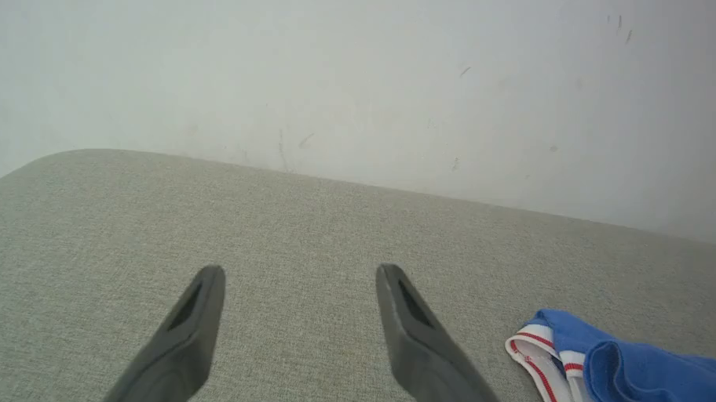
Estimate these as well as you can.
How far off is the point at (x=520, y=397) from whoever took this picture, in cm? 23.1 cm.
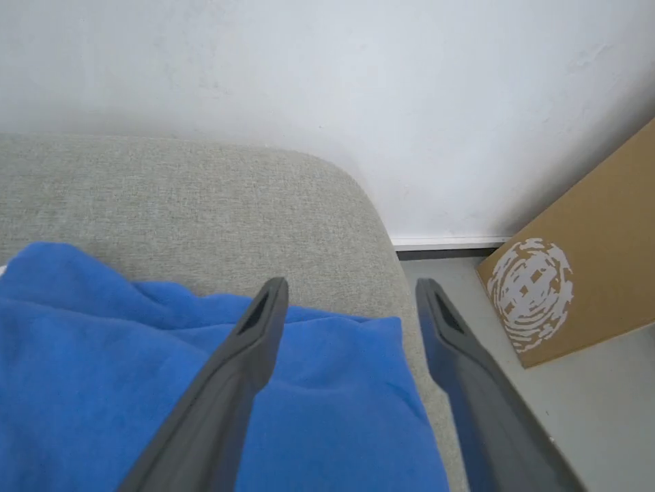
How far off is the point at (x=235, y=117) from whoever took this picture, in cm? 37.7 cm.
